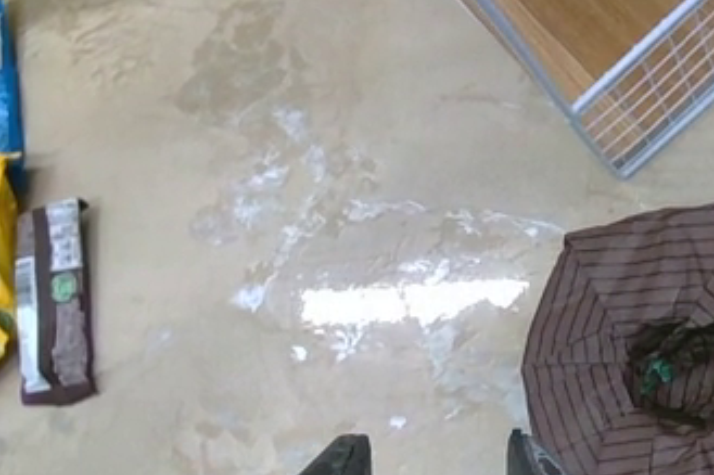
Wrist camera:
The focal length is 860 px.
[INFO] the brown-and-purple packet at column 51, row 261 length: 12.4 centimetres
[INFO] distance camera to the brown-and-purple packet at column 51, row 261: 52.6 centimetres
